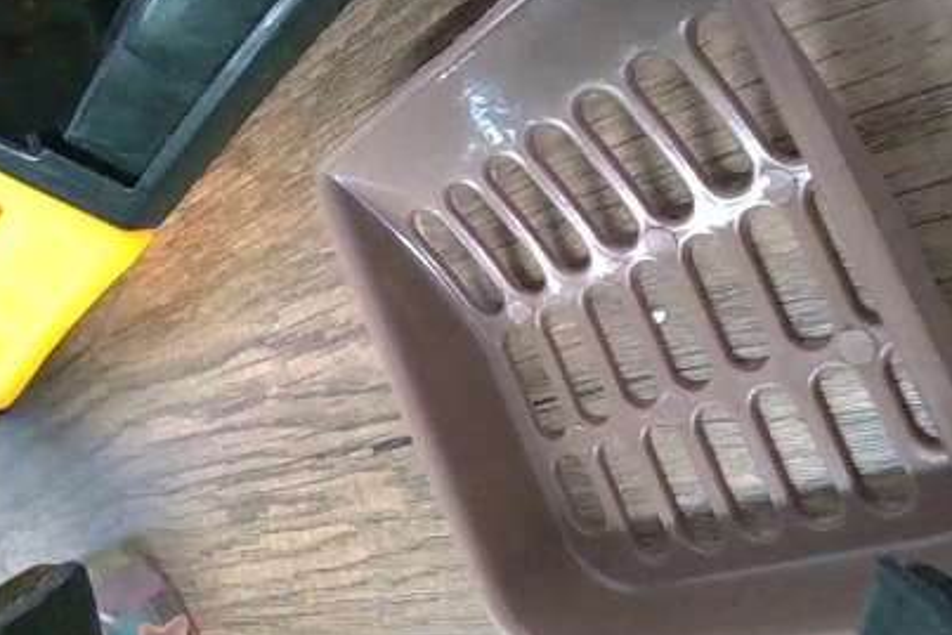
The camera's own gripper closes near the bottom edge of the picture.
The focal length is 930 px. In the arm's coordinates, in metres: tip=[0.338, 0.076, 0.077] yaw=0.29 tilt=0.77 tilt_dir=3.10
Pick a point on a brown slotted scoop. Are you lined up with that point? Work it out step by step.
Brown slotted scoop: pixel (690, 390)
Going straight down, the gripper lands at: (757, 448)
Gap right in the picture: about -0.012 m
Gap up in the picture: about 0.007 m
Picture right, in the arm's axes = (cos(yaw), sin(yaw)) = (cos(0.29), sin(0.29)) = (0.958, 0.286)
Picture up, in the arm's axes = (-sin(yaw), cos(yaw)) = (-0.286, 0.958)
Move = gap right * picture right + gap up * picture up = -0.012 * (0.958, 0.286) + 0.007 * (-0.286, 0.958) = (-0.013, 0.003) m
New position = tip + move = (0.338, 0.076) + (-0.013, 0.003) = (0.325, 0.079) m
Length of the move = sqrt((-0.013)^2 + 0.003^2) = 0.013 m
Lined up (within 0.02 m)? 0.013 < 0.02, so yes
